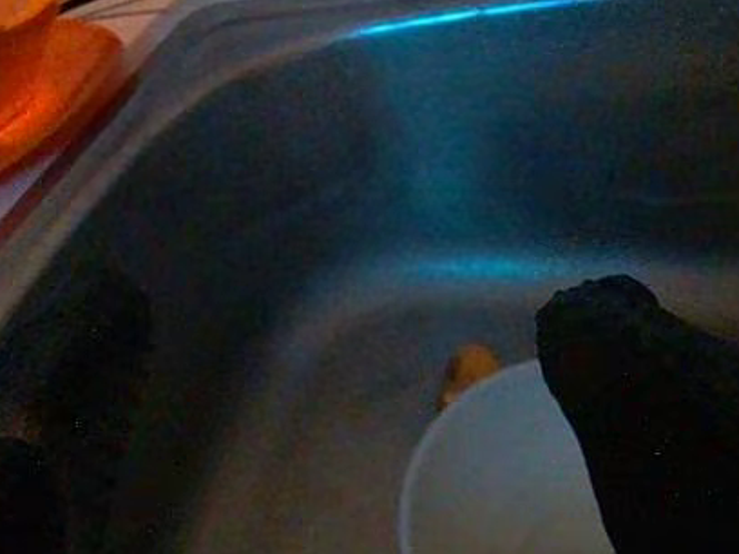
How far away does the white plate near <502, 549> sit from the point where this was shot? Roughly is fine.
~31 cm.
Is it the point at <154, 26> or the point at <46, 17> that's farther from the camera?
The point at <154, 26>.
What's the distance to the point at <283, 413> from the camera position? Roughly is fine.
~40 cm.
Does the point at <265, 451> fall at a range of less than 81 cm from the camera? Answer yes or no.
Yes.
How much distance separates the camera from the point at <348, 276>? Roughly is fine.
~42 cm.
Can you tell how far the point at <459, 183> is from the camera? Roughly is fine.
~40 cm.
